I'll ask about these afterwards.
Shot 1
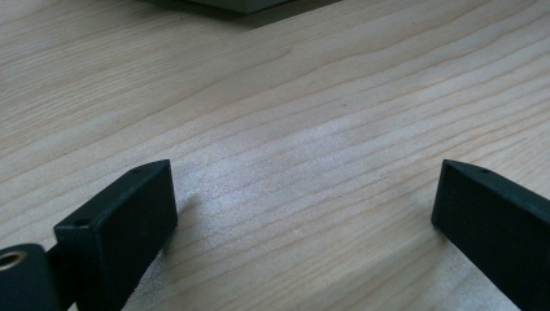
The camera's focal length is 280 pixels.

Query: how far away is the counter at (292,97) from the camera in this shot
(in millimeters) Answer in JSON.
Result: {"answer_mm": 115}
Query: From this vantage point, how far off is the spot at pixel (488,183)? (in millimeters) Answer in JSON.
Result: {"answer_mm": 65}
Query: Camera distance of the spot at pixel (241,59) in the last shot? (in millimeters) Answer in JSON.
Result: {"answer_mm": 125}
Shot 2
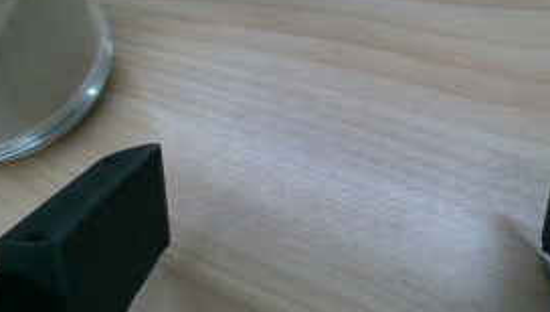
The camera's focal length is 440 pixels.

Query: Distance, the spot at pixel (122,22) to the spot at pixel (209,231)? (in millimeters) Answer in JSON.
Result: {"answer_mm": 68}
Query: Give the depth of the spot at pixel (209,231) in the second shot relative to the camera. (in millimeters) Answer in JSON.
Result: {"answer_mm": 91}
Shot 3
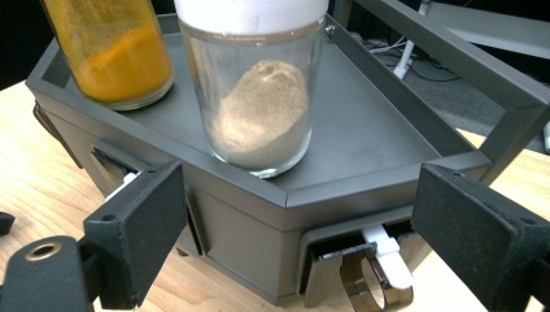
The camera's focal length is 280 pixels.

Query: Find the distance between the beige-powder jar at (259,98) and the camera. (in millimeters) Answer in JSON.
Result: {"answer_mm": 112}
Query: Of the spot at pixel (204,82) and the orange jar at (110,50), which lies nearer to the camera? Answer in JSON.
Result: {"answer": "spot at pixel (204,82)"}
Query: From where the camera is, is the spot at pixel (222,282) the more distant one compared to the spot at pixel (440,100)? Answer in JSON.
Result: {"answer": false}
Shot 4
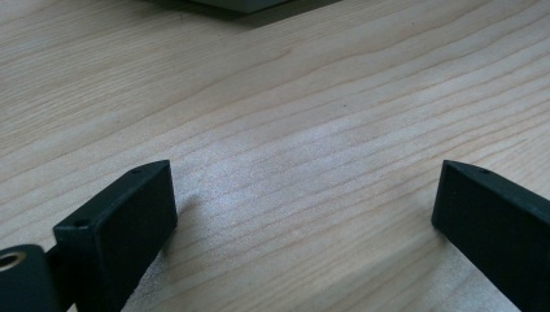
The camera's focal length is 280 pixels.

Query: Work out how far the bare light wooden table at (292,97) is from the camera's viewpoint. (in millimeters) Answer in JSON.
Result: {"answer_mm": 115}
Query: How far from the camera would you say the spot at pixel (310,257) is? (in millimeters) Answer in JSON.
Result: {"answer_mm": 86}
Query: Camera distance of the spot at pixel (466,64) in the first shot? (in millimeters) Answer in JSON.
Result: {"answer_mm": 124}
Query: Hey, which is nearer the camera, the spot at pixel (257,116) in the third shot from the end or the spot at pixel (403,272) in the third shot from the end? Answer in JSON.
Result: {"answer": "spot at pixel (403,272) in the third shot from the end"}
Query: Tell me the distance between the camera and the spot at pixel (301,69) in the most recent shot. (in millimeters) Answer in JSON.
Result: {"answer_mm": 122}
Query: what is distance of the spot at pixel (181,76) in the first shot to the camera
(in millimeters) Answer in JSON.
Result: {"answer_mm": 121}
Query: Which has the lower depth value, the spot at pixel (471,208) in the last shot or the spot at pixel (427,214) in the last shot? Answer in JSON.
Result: {"answer": "spot at pixel (471,208) in the last shot"}
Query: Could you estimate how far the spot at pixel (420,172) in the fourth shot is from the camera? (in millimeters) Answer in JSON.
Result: {"answer_mm": 100}
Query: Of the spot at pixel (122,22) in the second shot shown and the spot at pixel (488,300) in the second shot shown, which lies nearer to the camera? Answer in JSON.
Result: {"answer": "spot at pixel (488,300) in the second shot shown"}
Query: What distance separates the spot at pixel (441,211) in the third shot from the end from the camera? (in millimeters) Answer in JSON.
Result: {"answer_mm": 86}
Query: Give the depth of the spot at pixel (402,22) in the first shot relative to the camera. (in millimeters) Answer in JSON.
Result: {"answer_mm": 137}
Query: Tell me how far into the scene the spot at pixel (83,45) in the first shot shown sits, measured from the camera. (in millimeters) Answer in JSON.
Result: {"answer_mm": 129}
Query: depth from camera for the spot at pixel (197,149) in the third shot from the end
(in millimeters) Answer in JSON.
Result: {"answer_mm": 101}
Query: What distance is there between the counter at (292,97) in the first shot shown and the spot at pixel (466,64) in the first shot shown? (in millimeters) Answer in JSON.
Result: {"answer_mm": 80}
